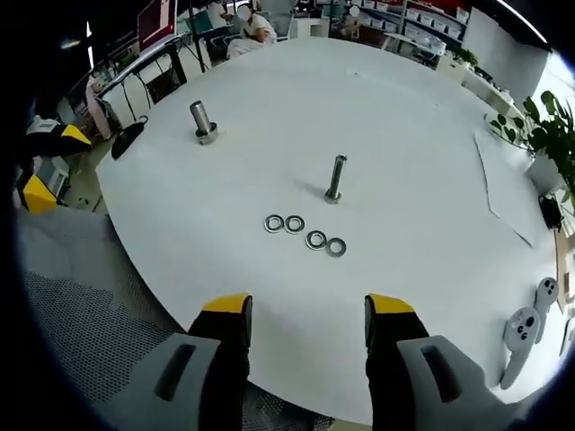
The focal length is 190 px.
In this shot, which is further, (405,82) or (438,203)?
(405,82)

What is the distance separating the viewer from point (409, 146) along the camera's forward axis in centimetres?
24.0

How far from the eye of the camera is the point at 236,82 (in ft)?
1.185

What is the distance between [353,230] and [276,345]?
129 millimetres

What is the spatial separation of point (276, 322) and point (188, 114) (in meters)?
0.402

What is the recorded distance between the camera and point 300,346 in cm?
13.2

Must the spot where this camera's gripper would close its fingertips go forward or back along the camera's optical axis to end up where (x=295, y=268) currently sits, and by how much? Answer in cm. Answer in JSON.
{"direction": "forward", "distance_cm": 3.7}

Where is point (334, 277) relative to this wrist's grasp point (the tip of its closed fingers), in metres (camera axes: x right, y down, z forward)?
(0.018, 0.001, 0.032)

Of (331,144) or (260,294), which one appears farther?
(331,144)

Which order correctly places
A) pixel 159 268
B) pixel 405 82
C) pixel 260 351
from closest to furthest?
pixel 260 351
pixel 159 268
pixel 405 82

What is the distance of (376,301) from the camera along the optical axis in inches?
3.44

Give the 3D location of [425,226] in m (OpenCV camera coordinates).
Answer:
(0.139, 0.015, 0.181)

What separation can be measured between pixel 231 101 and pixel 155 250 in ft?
0.992

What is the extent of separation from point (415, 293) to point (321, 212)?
12.7cm

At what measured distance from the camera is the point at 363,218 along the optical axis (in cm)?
18.6

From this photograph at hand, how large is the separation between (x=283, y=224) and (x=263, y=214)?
0.078 ft

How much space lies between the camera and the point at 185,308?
143mm

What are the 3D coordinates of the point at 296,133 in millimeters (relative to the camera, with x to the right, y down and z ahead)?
(-7, -113, 250)

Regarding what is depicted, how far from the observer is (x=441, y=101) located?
351mm

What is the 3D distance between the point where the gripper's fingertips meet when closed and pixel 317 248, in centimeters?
5.1

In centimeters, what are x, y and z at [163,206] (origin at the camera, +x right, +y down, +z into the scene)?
(-17.9, -0.9, 19.8)

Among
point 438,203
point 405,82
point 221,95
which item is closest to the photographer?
point 438,203

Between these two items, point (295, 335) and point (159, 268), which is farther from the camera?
point (159, 268)

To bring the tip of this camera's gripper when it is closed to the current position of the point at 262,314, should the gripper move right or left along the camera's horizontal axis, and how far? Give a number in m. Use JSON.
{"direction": "left", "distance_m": 0.045}

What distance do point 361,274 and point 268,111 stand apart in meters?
0.278

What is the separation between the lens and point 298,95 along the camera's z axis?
1.004ft

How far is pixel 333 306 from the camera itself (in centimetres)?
14.8
